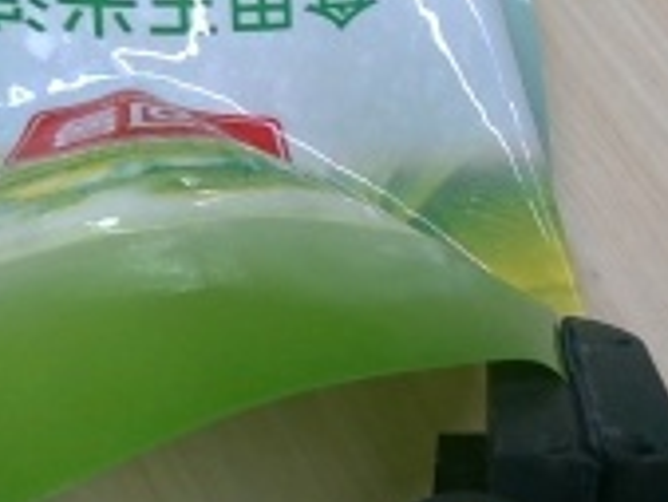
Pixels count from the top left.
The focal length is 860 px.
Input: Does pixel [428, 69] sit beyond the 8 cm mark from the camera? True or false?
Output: true
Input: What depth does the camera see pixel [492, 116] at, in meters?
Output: Around 0.167 m.
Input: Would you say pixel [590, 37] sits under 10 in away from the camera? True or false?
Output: true
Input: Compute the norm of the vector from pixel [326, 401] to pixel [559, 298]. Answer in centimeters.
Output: My estimate is 4.5 cm.
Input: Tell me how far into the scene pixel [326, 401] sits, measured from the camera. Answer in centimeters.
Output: 14.6 cm from the camera.
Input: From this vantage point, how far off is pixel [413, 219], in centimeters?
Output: I'd say 15.6 cm.
